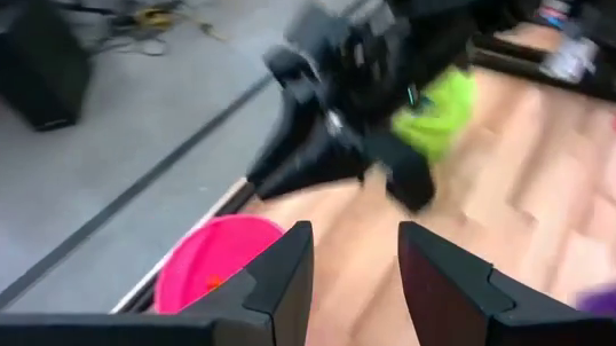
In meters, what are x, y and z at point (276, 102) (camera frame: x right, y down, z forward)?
(-0.170, -0.383, 2.027)

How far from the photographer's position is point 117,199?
174.8cm

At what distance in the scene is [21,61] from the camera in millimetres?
1830

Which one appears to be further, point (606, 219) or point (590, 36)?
point (590, 36)

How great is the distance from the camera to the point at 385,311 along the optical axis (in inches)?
17.25

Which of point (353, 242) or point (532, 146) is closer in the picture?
point (353, 242)

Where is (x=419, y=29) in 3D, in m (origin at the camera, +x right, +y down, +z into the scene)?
(0.078, -0.100, 0.254)

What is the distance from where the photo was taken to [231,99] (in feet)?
6.917

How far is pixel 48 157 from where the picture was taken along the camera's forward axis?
2.003 metres

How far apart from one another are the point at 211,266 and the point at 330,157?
0.790 ft

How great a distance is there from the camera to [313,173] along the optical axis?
27.5 centimetres

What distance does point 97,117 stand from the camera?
217.4 centimetres

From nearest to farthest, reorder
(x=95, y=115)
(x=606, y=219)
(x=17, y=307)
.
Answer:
(x=606, y=219) → (x=17, y=307) → (x=95, y=115)

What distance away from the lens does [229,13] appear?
9.055 feet

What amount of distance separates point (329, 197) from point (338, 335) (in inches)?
7.71

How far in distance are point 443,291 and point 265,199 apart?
21.7 cm

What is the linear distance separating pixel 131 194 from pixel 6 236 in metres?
0.563

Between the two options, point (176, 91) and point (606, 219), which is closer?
point (606, 219)

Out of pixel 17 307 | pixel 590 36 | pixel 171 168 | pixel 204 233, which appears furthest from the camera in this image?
pixel 171 168

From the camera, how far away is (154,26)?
2.773 meters

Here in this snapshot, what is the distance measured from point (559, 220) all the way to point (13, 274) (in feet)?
6.351

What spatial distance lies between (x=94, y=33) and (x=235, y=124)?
1601 mm

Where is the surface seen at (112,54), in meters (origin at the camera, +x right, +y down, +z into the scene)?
(-1.345, -0.817, 2.589)
